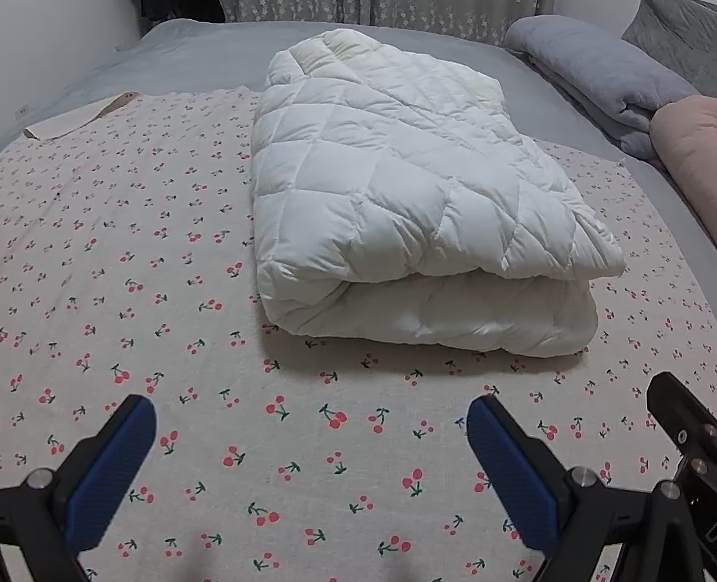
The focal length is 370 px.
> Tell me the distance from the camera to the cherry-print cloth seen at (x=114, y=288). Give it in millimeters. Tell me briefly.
It's 271mm away.
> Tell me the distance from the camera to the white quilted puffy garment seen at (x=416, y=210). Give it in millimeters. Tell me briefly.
It's 201mm away.
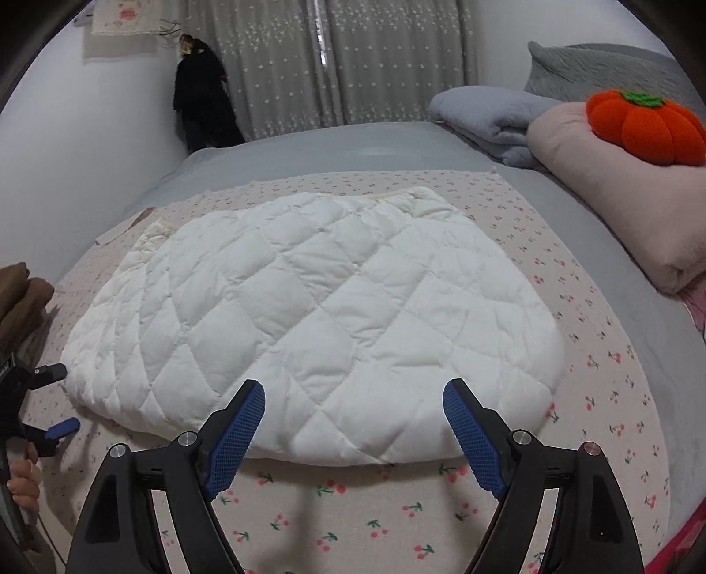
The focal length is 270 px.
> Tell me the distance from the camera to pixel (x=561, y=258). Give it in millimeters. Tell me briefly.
It's 273mm away.
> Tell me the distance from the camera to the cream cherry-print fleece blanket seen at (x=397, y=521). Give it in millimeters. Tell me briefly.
It's 132mm away.
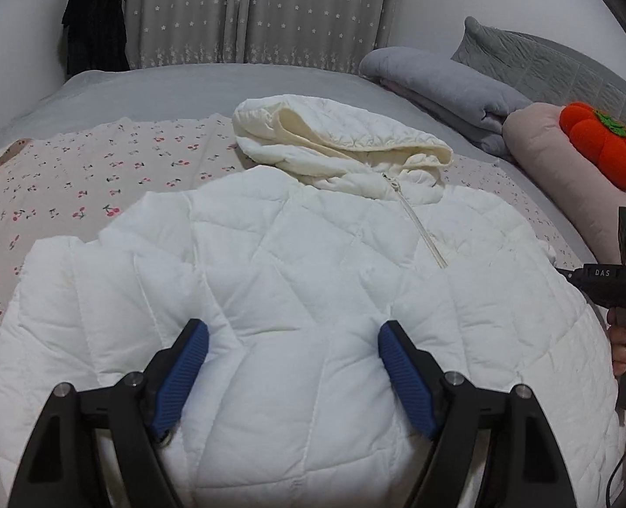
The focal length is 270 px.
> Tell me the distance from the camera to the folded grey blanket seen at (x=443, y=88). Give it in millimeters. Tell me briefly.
It's 631mm away.
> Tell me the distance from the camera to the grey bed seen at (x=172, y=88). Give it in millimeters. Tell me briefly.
It's 493mm away.
